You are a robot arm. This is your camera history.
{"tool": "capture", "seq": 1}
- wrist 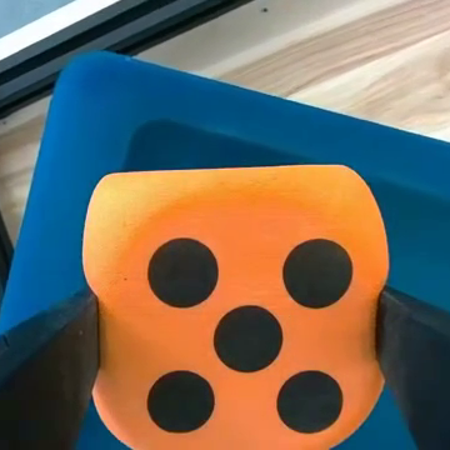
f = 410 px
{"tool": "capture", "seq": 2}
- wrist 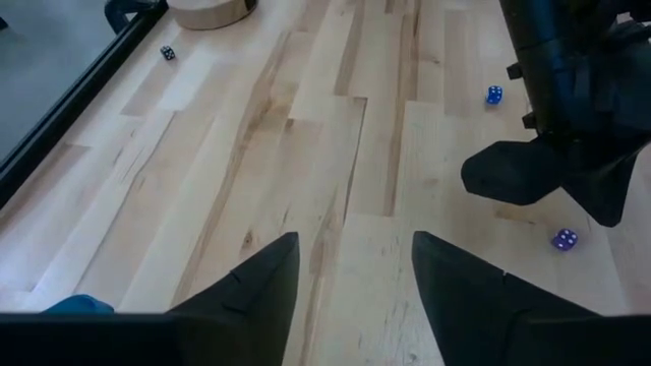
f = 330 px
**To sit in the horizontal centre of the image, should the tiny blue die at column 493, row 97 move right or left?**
left

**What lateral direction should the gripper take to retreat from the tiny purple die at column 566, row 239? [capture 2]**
left

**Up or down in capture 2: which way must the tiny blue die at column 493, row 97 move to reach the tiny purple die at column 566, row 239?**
down

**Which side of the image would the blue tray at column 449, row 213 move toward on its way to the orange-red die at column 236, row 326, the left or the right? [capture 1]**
left

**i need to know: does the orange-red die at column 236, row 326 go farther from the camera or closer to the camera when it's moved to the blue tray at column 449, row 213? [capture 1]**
farther

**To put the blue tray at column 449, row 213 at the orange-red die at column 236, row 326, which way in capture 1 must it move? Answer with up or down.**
down

